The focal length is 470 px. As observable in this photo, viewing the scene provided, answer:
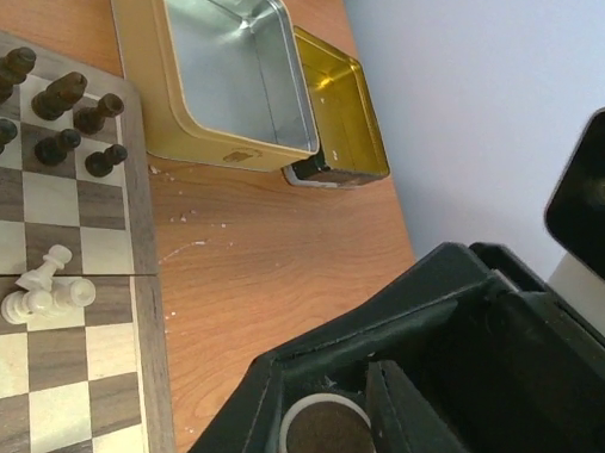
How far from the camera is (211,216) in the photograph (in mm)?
407

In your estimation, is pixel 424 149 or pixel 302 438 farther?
pixel 424 149

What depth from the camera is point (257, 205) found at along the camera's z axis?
0.463 metres

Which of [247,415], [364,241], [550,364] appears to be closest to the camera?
[247,415]

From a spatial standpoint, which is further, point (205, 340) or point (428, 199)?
point (428, 199)

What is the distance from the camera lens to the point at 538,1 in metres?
0.702

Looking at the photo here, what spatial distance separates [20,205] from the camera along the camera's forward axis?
10.01 inches

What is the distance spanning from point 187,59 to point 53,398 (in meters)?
0.311

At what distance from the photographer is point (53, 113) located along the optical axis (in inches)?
10.84

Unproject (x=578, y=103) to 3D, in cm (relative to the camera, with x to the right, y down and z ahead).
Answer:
(41.6, -18.7, 68.1)

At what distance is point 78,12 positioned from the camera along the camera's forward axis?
1.141 feet

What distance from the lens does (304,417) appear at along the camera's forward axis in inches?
3.43

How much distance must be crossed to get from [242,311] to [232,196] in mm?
107

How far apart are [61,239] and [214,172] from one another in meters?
0.176

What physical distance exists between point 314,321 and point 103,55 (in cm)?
31.2

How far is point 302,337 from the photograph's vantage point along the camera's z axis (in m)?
0.113

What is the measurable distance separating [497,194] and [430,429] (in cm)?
75.2

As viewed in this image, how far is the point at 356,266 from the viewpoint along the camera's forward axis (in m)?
0.595

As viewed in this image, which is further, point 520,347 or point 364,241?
point 364,241

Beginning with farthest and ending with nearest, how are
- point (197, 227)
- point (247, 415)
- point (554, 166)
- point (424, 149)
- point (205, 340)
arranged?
1. point (424, 149)
2. point (554, 166)
3. point (197, 227)
4. point (205, 340)
5. point (247, 415)

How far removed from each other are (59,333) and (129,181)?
108 millimetres

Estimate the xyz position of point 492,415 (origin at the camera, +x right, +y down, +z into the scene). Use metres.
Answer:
(0.059, 0.059, 0.143)

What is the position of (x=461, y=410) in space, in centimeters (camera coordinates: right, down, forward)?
(5.2, 6.1, 15.2)
